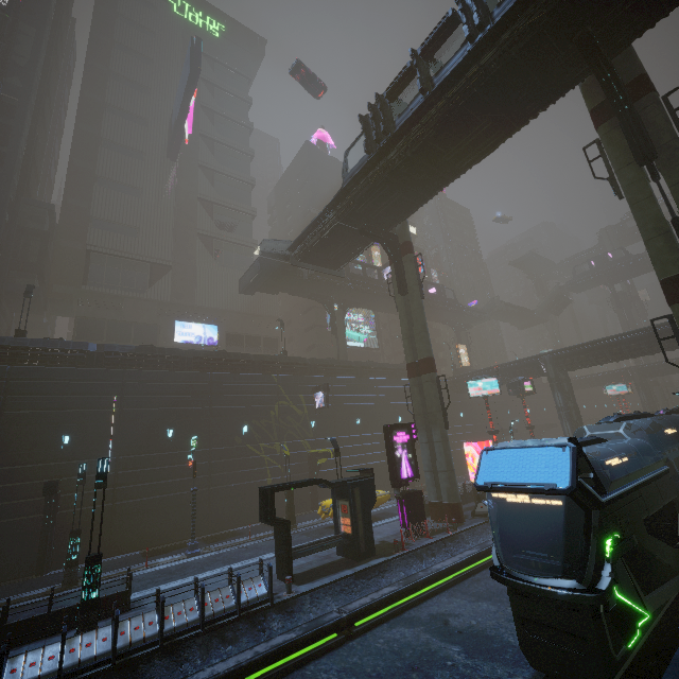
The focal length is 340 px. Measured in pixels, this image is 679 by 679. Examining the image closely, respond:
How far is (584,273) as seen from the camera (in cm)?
6381

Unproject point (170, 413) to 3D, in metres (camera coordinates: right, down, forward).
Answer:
(-12.60, 5.49, 25.28)

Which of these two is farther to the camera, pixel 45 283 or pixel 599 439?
pixel 45 283

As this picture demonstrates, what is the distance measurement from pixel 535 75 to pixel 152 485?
31878 millimetres

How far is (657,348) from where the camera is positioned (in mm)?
29469

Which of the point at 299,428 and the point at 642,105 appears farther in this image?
the point at 299,428

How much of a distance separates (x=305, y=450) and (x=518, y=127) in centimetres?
2796

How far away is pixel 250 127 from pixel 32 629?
67401 mm

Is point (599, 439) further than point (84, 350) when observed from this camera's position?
No

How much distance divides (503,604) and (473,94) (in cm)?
2165

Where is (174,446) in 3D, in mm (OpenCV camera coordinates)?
(-12148, 7852, 25000)

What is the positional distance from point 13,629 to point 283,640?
29.8 feet

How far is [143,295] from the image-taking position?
41.1 m

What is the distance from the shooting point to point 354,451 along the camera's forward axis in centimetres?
3378

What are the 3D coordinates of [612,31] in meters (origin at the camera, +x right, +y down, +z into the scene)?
(11.17, -12.60, 13.88)

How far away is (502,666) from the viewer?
9.46 meters

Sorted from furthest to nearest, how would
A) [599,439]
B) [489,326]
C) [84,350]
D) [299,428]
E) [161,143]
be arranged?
[489,326] > [161,143] > [299,428] > [84,350] > [599,439]

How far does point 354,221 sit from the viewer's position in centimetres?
2411

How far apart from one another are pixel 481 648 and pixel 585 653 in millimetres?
4141

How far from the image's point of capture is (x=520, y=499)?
8.74m

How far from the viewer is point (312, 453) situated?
30078mm

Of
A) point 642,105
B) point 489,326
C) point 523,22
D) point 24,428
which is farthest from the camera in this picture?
point 489,326

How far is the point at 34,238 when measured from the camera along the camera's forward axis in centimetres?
3866
